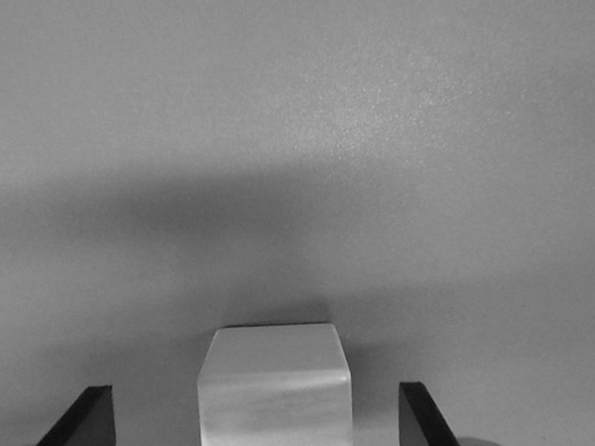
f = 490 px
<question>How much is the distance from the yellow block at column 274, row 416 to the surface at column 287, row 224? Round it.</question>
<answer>7 centimetres</answer>
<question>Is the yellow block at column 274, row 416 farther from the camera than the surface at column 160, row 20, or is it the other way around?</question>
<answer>The surface at column 160, row 20</answer>
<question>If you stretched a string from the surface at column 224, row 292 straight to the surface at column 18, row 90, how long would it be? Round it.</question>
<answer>12 centimetres</answer>
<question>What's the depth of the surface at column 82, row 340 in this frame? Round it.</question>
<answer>20 centimetres</answer>
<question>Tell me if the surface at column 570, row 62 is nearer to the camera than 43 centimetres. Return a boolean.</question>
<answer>True</answer>
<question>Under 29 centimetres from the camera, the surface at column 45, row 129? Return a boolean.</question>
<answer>True</answer>
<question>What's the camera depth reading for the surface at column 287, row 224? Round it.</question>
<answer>20 centimetres</answer>
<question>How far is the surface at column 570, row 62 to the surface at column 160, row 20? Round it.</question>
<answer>16 centimetres</answer>
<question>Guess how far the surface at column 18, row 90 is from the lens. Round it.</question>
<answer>19 centimetres</answer>
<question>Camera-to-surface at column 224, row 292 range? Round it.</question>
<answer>20 centimetres</answer>
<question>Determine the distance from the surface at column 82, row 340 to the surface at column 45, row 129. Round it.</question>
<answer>9 centimetres</answer>
